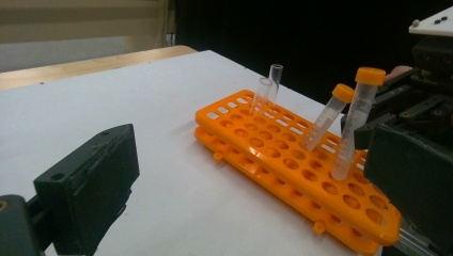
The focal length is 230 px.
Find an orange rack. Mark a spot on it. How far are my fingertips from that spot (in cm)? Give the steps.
Where the fingertips would meet: at (246, 132), depth ≈ 11.2 cm
Orange rack: at (349, 210), depth ≈ 21.4 cm
Forward = object depth - fingertip depth = 21.4 - 11.2 = 10.2 cm
Right of the fingertips ≈ 10.5 cm
Down from the fingertips ≈ 7.5 cm
Distance = √(forward² + right² + down²) = √(10.2² + 10.5² + 7.5²) = 16.4 cm
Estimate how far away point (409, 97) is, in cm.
23.9
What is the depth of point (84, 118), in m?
0.318
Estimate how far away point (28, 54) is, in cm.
179.6
